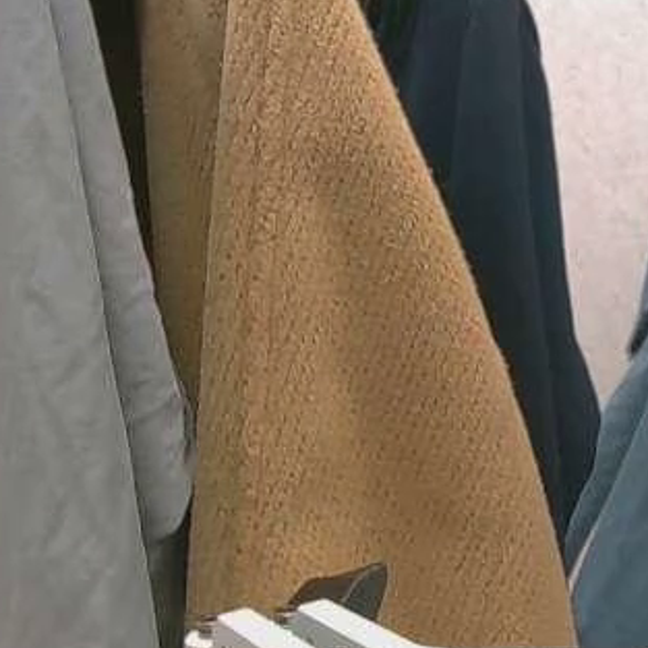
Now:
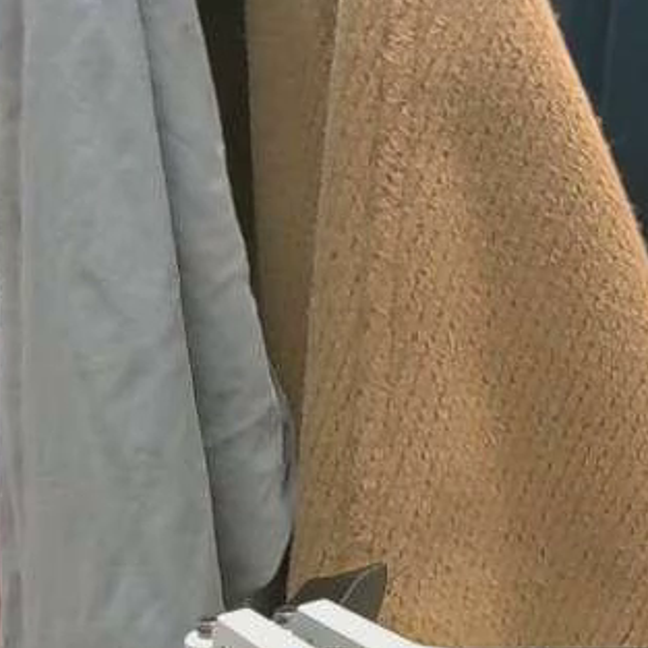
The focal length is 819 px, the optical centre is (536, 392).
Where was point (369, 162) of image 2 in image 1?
[248, 205]
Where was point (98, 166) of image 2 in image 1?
[40, 214]
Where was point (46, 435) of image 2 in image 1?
[2, 415]
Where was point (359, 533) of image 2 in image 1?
[246, 489]
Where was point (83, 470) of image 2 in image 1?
[32, 440]
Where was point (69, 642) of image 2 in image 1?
[23, 569]
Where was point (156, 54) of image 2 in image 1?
[81, 127]
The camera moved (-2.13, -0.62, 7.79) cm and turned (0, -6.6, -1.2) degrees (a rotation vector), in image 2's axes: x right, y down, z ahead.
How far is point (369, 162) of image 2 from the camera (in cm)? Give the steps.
Match in image 1: (248, 205)
Lens distortion: small
Without the rotation = (248, 205) rotated by (0, 6.6, 1.2) degrees = (354, 206)
Parallax in y = 206 - 162 = 44 px
Pixels from centre = 206 - 392 = -186 px
Depth = (focal length * move down - pixels from centre * move ahead) / parallax = (819 * (-0.62) - (-186) * 7.79) / 44 = (-507.78 - (-1448.94)) / 44 = 941.16 / 44 = 21.4 cm
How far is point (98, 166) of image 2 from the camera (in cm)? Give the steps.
Match in image 1: (40, 214)
Lens distortion: small
Without the rotation = (40, 214) rotated by (0, 6.6, 1.2) degrees = (165, 216)
Parallax in x = 165 - 98 = 67 px
Pixels from centre = 165 - 536 = -371 px
Depth = (focal length * move right - pixels from centre * move ahead) / parallax = (819 * (-2.13) - (-371) * 7.79) / 67 = (-1744.47 - (-2890.09)) / 67 = 1145.62 / 67 = 17.1 cm
